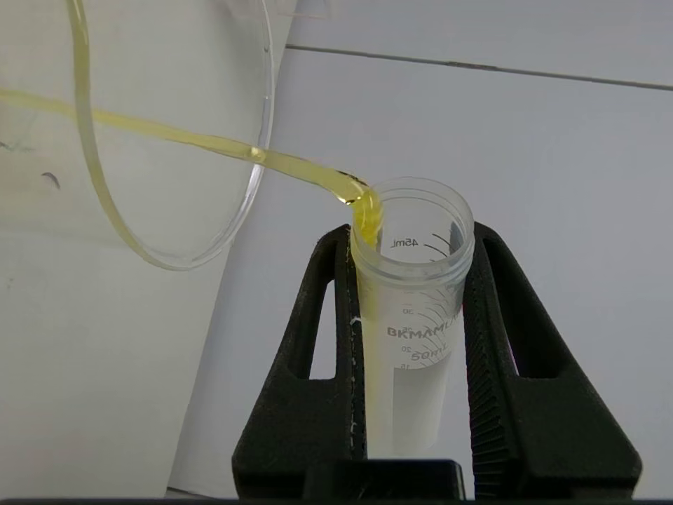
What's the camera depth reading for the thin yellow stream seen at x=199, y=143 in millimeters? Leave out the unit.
312
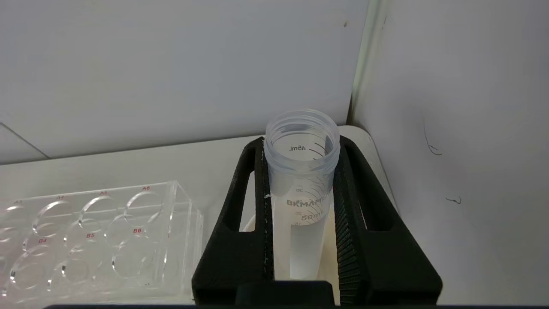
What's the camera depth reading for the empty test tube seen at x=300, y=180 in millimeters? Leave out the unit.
141
